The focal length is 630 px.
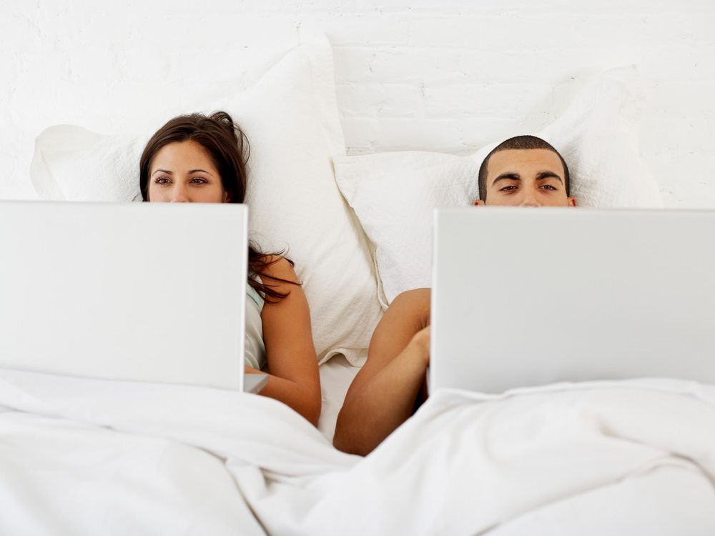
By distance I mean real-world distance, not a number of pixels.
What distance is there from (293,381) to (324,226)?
454 millimetres

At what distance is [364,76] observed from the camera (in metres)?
1.76

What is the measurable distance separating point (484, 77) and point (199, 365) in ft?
4.21

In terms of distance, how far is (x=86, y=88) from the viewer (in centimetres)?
181

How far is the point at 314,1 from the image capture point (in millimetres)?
1726

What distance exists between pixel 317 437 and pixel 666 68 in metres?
1.47

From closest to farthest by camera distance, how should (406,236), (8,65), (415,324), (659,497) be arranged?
(659,497)
(415,324)
(406,236)
(8,65)

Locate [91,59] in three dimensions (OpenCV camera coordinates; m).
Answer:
(-0.75, -0.59, 1.79)

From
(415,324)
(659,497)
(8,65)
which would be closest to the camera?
(659,497)

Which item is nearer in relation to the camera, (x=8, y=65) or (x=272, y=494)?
(x=272, y=494)

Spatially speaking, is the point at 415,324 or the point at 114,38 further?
the point at 114,38

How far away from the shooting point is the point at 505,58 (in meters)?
1.74

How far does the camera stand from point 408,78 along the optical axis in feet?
5.75

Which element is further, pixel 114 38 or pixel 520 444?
pixel 114 38

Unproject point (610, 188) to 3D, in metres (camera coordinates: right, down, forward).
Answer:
(0.59, -0.19, 1.47)

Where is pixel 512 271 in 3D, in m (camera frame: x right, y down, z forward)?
(0.17, 0.00, 0.71)

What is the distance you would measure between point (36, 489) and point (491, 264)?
0.59 metres

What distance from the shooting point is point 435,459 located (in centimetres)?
72

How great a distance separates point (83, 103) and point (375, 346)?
1174 millimetres

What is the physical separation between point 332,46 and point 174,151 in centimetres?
57

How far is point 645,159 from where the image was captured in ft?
5.77

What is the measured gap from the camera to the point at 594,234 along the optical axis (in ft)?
2.30

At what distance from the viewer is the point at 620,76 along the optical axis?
5.39 ft
